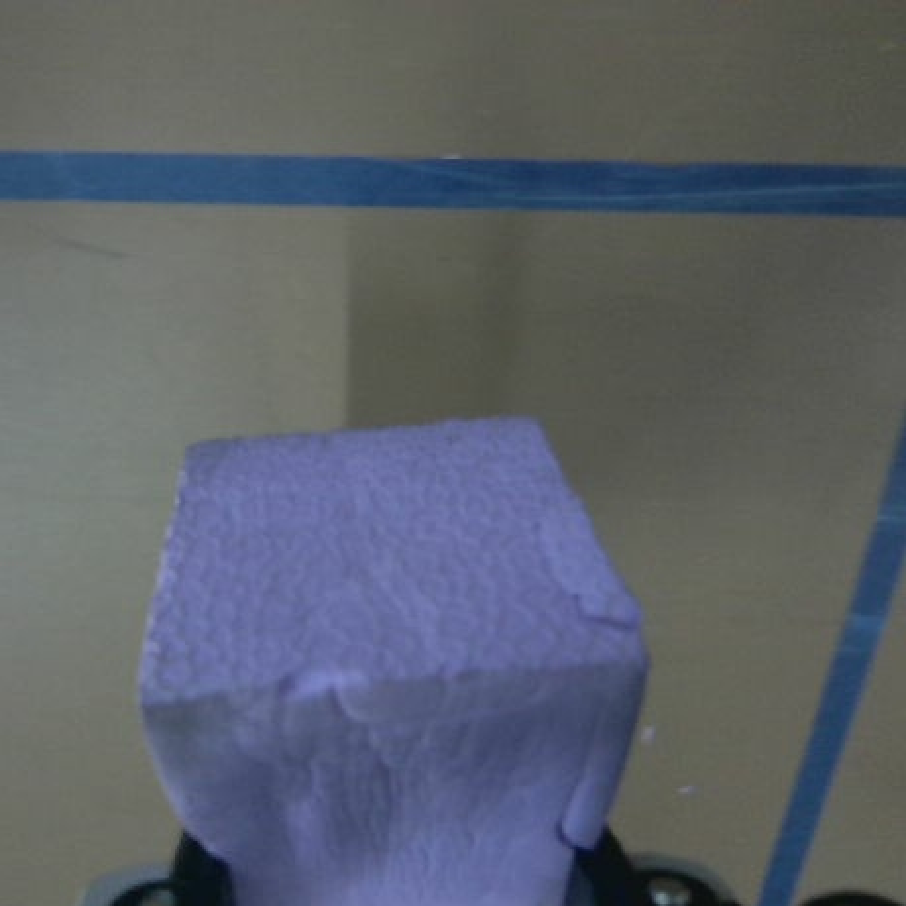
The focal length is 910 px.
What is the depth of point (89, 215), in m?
0.192
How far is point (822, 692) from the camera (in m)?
0.236
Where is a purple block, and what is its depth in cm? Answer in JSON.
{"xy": [396, 663], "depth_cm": 11.0}
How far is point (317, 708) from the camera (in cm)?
10.9
